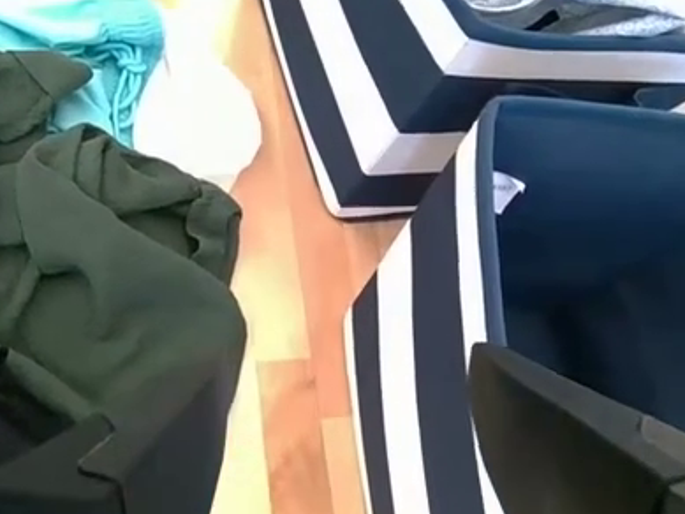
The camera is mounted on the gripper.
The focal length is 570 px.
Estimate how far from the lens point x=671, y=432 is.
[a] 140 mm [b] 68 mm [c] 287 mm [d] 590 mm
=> b
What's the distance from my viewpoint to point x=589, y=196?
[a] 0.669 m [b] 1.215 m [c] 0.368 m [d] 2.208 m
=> c
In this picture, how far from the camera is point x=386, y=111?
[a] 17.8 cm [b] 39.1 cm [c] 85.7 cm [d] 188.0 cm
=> b
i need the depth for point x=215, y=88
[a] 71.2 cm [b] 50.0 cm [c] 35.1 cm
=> b
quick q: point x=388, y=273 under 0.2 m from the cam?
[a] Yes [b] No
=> b
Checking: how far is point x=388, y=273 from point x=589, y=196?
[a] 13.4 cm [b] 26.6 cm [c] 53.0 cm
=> a
